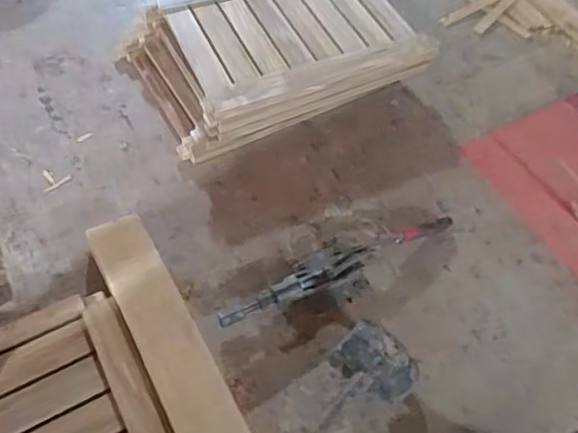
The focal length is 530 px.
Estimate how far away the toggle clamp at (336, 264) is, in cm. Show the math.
Opposite edges: (217, 316), (450, 217)
True size ≈ 36.6 cm
Size in the image = √((450 - 217)² + (316 - 217)²) = 253 px
Depth = focal length × true size / size in the image = 530 × 36.6 / 253 = 76.7 cm
